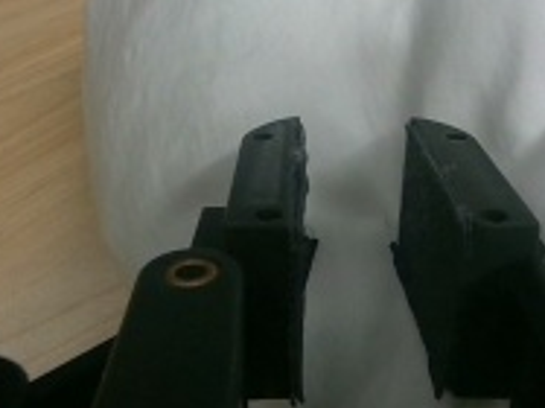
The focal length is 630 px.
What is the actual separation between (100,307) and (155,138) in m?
0.079

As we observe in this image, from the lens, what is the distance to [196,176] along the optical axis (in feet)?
0.346

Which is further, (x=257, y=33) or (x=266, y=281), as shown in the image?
(x=257, y=33)

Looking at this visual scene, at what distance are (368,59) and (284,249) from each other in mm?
43

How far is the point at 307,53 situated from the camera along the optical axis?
104 mm

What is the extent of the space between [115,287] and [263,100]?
8.9cm

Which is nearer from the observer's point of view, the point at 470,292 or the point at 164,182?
the point at 470,292

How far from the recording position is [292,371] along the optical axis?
0.085 metres

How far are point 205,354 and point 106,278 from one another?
0.119m

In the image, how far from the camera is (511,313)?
0.076m

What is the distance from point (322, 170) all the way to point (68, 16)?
144mm

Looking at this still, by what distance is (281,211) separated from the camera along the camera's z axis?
8.0 cm

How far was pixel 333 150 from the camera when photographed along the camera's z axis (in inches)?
4.17

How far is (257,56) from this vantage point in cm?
10.3

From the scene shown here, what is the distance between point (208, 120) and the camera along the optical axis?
104 millimetres

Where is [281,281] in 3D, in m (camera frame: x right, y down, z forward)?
(0.001, 0.009, 0.079)

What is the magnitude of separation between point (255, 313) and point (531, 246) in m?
0.034

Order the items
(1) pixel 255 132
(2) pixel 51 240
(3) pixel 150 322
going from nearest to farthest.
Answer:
(3) pixel 150 322, (1) pixel 255 132, (2) pixel 51 240

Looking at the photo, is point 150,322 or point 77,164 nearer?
point 150,322

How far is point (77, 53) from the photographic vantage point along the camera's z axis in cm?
20.6

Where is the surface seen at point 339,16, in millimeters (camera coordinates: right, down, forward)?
(11, -32, 104)

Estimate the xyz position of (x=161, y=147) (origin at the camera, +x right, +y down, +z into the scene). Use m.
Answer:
(-0.018, -0.010, 0.106)

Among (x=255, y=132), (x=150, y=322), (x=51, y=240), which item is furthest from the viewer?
(x=51, y=240)
